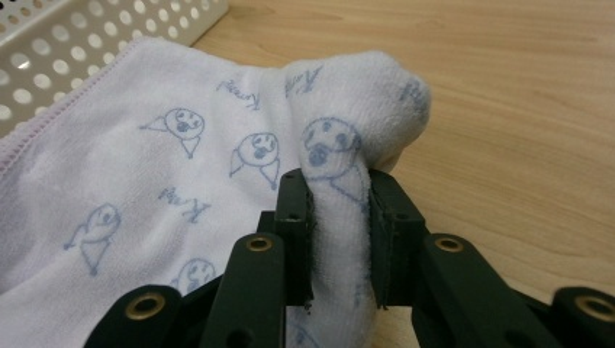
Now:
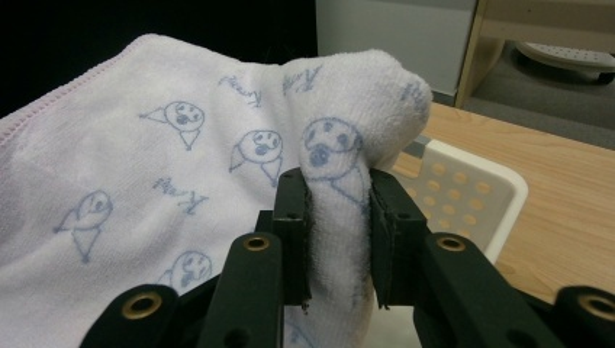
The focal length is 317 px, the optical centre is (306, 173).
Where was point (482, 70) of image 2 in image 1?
out of view
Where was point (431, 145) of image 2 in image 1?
out of view
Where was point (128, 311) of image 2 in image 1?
on the gripper
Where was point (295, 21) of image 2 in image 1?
out of view
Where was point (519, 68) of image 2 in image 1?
out of view
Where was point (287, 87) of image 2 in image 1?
moved
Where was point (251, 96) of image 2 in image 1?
moved
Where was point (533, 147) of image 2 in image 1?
out of view
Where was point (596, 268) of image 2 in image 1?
out of view
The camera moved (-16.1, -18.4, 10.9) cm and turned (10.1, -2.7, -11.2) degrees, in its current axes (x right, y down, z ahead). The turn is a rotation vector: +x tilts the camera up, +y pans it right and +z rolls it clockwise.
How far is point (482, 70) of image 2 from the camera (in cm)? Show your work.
Match in image 1: out of view, so can't triangulate
Estimated depth ~ 140.4 cm
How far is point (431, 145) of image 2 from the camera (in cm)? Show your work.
Match in image 1: out of view, so can't triangulate
Estimated depth ~ 21.6 cm
